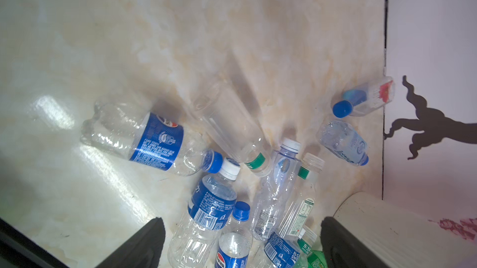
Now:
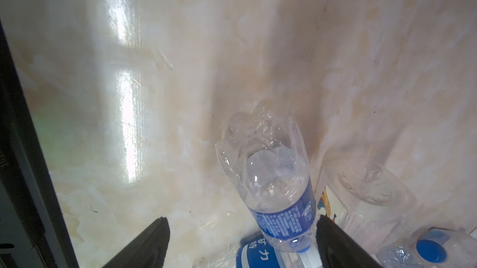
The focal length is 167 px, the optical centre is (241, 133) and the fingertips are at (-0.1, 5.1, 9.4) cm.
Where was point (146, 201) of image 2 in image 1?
[97, 208]
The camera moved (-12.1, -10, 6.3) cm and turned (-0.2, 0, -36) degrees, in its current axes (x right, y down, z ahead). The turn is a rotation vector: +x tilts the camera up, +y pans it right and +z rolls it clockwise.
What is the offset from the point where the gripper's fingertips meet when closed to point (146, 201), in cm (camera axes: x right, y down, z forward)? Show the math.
Same point in image 1: (97, 208)
Lens distortion: small
With the camera's turn undone = (97, 208) rotated by (0.2, 0, 36) degrees = (81, 109)
Shift in y = 109 - 201 = -92 px
Pixels from centre = 109 - 133 = -24 px
Depth = (focal length * move down - pixels from centre * move ahead) / shift = (167 * (-10) - (-24) * 6.3) / (-92) = (-1670 - (-151.2)) / (-92) = -1518.8 / (-92) = 16.5 cm
Right of the camera ≈ -9.3 cm
Down from the camera ≈ 6.4 cm
Offset = (right, down, depth) - fingertips = (-9.3, 6.4, 16.5) - (-0.1, 5.1, 9.4) = (-9.2, 1.3, 7.1) cm
Would closing now pinch that exact spot? no
